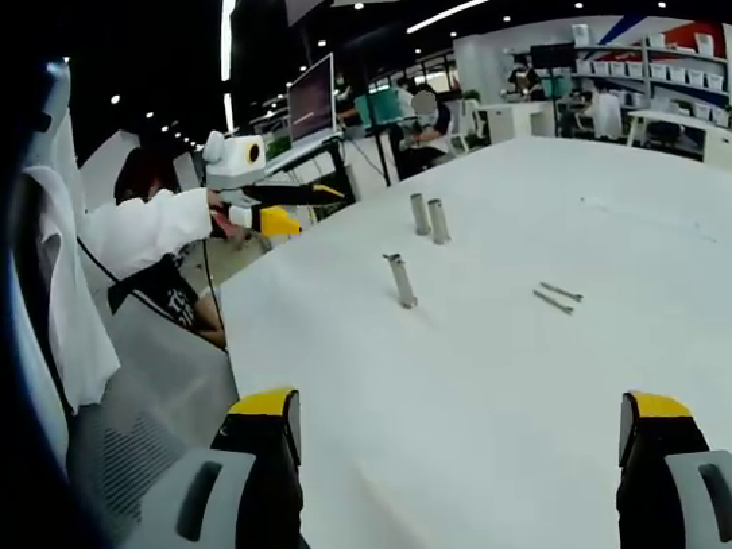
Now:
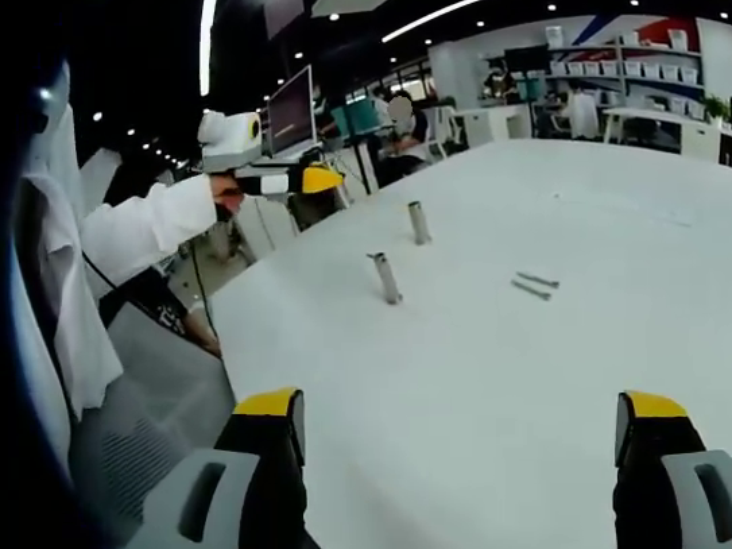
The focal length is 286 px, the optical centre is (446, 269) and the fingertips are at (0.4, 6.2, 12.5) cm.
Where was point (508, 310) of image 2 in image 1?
[527, 321]
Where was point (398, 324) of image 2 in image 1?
[411, 328]
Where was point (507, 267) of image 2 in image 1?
[528, 275]
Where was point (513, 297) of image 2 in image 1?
[533, 307]
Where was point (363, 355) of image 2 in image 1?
[373, 361]
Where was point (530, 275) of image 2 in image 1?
[553, 287]
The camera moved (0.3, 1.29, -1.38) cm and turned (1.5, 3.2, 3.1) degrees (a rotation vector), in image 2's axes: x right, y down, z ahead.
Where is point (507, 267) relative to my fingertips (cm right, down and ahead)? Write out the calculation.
In image 1: (528, 275)
Lens distortion: small
Without the rotation = (528, 275) rotated by (-1.5, -3.2, -3.1) degrees = (511, 278)
Shift in y = 278 - 267 = 11 px
Pixels from centre = 278 - 269 = 9 px
Depth = (focal length × move down - pixels from centre × move ahead) / shift = (286 × 1.29 - 9 × (-1.38)) / 11 = (368.94 - (-12.42)) / 11 = 381.36 / 11 = 34.7 cm
Right of the camera = (x - centre x) × depth / focal length = (507 - 446) × 34.7 / 286 = 7.4 cm
Down from the camera = (y - centre y) × depth / focal length = (267 - 269) × 34.7 / 286 = -0.2 cm
From the fingertips = (right, down, depth) - fingertips = (7.4, -0.2, 34.7) - (0.4, 6.2, 12.5) = (7.0, -6.4, 22.2) cm
Between the fingers? no
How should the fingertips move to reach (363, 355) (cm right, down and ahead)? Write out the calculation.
In image 1: (373, 361)
Lens distortion: small
Without the rotation = (373, 361) rotated by (-1.5, -3.2, -3.1) degrees = (360, 375)
Shift in y = 375 - 355 = 20 px
Pixels from centre = 375 - 269 = 106 px
Depth = (focal length × move down - pixels from centre × move ahead) / shift = (286 × 1.29 - 106 × (-1.38)) / 20 = (368.94 - (-146.28)) / 20 = 515.22 / 20 = 25.8 cm
Right of the camera ≈ -7.9 cm
Down from the camera ≈ 8.3 cm
From the fingertips = (right, down, depth) - fingertips = (-7.9, 8.3, 25.8) - (0.4, 6.2, 12.5) = (-8.3, 2.1, 13.3) cm
Between the fingers? no
